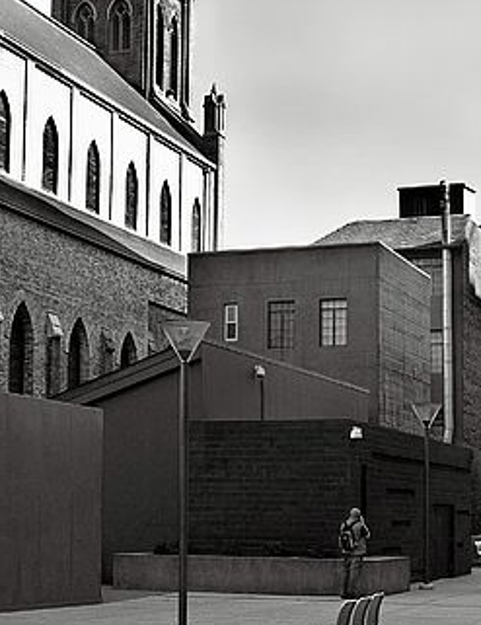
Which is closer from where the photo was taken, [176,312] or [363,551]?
[363,551]

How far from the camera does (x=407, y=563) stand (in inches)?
1241

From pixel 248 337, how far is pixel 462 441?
14353 mm

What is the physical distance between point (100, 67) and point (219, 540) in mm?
43834

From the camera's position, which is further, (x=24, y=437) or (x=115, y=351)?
(x=115, y=351)

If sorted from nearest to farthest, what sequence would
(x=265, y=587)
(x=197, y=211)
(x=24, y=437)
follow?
(x=24, y=437)
(x=265, y=587)
(x=197, y=211)

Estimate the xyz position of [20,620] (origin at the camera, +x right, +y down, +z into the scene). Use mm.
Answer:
(-3269, 4563, 21089)

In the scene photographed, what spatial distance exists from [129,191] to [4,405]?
40.1 m

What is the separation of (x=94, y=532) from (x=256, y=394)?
32.8ft

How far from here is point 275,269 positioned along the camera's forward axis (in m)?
45.3

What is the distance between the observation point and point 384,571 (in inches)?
1177

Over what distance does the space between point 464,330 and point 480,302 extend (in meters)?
3.39

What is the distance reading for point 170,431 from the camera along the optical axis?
33.1 metres

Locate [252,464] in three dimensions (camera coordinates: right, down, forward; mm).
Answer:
(255, 3327, 31301)

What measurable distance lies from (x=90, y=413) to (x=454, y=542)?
57.1 feet

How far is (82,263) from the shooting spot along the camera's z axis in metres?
48.7

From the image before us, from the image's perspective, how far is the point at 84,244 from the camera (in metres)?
49.0

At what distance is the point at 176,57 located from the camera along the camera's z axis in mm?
80405

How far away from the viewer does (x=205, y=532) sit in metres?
31.4

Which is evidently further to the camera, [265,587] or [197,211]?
[197,211]

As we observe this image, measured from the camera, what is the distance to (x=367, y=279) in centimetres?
4433

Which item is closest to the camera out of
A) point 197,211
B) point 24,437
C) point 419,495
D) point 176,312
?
point 24,437

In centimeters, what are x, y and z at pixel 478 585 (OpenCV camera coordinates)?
(582, 666, 3469)
